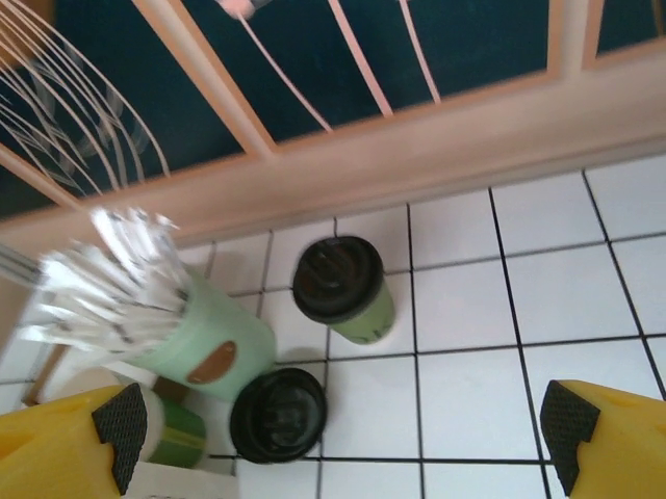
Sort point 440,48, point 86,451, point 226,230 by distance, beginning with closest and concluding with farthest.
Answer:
point 86,451 < point 440,48 < point 226,230

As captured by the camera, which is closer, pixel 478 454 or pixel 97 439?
pixel 97 439

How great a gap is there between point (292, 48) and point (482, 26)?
180 mm

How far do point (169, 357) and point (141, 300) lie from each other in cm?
6.8

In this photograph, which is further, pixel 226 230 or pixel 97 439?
pixel 226 230

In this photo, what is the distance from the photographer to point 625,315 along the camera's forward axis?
369 mm

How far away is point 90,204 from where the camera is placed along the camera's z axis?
63.8 centimetres

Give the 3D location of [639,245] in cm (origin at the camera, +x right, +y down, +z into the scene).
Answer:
(29.8, -0.8, 39.6)

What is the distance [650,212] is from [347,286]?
0.320 metres

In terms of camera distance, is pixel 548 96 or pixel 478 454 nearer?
pixel 478 454

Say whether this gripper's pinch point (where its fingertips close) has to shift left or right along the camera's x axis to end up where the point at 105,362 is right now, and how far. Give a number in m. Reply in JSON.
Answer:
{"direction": "left", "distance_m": 0.181}

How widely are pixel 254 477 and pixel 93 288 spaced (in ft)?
0.810

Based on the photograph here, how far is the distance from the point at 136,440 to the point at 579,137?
0.529 metres

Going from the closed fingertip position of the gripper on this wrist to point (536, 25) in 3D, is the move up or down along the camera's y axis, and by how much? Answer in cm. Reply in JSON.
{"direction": "up", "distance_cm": 24.3}

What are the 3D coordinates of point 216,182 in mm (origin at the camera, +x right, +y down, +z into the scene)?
(-162, -100, 576)

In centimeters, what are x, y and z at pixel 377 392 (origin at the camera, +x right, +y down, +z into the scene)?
(4.5, 14.1, 41.8)

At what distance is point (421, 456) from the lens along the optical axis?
373 millimetres

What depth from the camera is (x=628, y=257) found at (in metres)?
0.395

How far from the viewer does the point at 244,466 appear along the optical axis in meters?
0.430

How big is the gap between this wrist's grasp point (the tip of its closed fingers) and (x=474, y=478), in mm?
322

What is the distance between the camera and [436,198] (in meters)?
0.519

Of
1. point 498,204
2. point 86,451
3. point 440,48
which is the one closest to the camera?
point 86,451

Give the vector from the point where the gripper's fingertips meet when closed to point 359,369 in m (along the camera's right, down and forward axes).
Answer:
(0.027, 0.089, 0.345)

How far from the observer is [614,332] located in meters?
0.366

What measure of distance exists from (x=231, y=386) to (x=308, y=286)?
0.160m

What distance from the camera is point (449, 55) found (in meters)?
0.401

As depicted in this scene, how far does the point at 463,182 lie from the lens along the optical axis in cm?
51.6
